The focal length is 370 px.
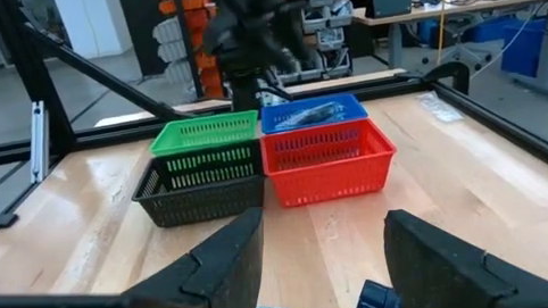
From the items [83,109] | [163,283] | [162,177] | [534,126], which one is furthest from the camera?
[83,109]

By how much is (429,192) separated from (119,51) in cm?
498.4

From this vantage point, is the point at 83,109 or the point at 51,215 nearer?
the point at 51,215

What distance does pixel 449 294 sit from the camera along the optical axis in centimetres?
6.9

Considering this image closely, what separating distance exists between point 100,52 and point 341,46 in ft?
12.060

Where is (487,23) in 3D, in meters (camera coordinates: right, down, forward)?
(2.020, -1.238, 3.414)

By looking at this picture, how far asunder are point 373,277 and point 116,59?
16.242 ft

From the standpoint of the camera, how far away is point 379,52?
3.559 m

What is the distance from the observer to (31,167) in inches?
25.05

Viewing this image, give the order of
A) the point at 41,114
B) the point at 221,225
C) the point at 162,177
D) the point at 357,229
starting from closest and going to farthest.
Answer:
the point at 357,229 < the point at 221,225 < the point at 162,177 < the point at 41,114

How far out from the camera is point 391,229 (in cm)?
9.7

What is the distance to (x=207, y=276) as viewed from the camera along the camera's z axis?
6.4 cm

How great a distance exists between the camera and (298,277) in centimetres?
33.9

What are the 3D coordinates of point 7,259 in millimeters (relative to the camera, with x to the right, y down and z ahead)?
(-311, 124, 436)

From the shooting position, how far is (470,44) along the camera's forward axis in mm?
3504

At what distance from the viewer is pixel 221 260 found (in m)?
0.071

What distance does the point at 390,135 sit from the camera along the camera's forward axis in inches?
22.48

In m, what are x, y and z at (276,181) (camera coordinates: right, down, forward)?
(0.004, 0.031, 0.412)

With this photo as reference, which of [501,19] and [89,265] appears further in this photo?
[501,19]

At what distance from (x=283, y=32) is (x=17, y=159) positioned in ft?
1.903

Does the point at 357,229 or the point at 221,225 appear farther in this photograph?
the point at 221,225

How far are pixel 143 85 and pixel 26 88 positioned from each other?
3133mm

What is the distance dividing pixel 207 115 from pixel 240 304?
2.279ft
